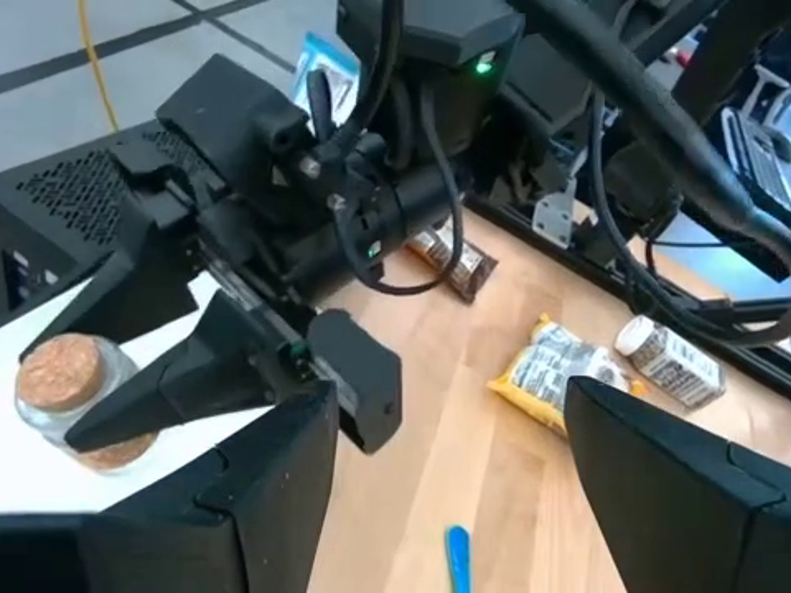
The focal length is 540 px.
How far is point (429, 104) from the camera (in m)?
0.202
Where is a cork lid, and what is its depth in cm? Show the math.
Position in the image: (61, 369)
Edge pixels: (18, 373), (104, 373)
Apparent size = 104 − 18 = 86 px
Real size ≈ 3.0 cm
Depth = focal length × real size / apparent size = 540 × 3.0 / 86 = 18.8 cm
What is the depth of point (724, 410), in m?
0.582
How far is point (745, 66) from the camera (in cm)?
42.3
